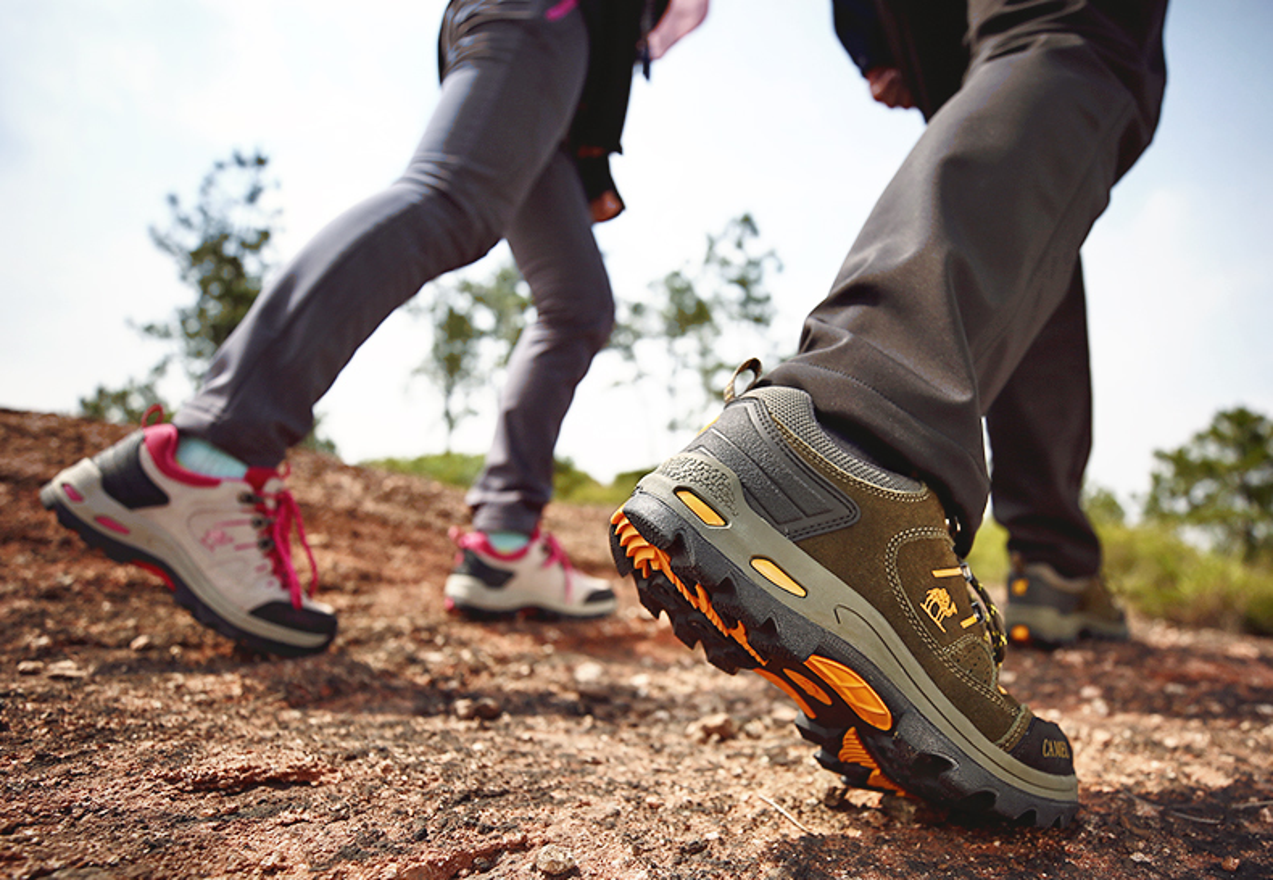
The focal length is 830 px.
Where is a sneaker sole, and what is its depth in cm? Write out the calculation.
Position in the image: (824, 664)
Opposite edges: (621, 510), (1062, 826)
Size in the image = √((1062 - 621)² + (826 - 510)²) = 543 px
Actual size ≈ 27.9 cm
Depth = focal length · actual size / size in the image = 830 · 27.9 / 543 = 42.6 cm
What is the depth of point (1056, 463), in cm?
92.1
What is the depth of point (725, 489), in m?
0.432
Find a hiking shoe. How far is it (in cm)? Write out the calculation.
Position in the image: (843, 608)
Opposite edges: (682, 453), (1062, 824)
Size in the image = √((1062 - 682)² + (824 - 453)²) = 531 px
Actual size ≈ 27.9 cm
Depth = focal length · actual size / size in the image = 830 · 27.9 / 531 = 43.6 cm
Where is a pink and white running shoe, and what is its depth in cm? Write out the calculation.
Position in the image: (199, 539)
Opposite edges: (82, 461), (334, 629)
Size in the image = √((334 - 82)² + (629 - 461)²) = 303 px
Actual size ≈ 23.3 cm
Depth = focal length · actual size / size in the image = 830 · 23.3 / 303 = 63.8 cm
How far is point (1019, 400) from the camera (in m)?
0.907
